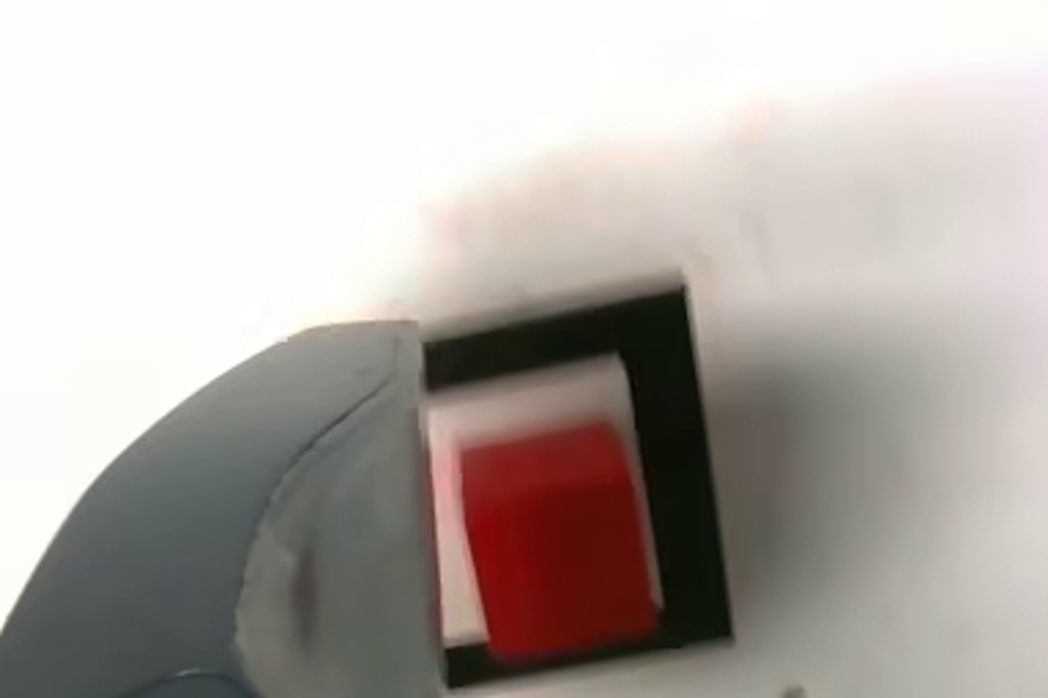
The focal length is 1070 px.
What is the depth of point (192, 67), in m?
0.24
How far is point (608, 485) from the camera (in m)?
0.25
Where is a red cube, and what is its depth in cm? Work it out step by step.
Position in the image: (554, 540)
Endpoints: (535, 431), (579, 649)
Span in pixels = √((579 − 535)² + (649 − 431)²) = 222 px
Real span ≈ 5.4 cm
Depth = focal length × real span ÷ span in pixels = 1070 × 5.4 ÷ 222 = 26.0 cm
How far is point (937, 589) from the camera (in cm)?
28.8
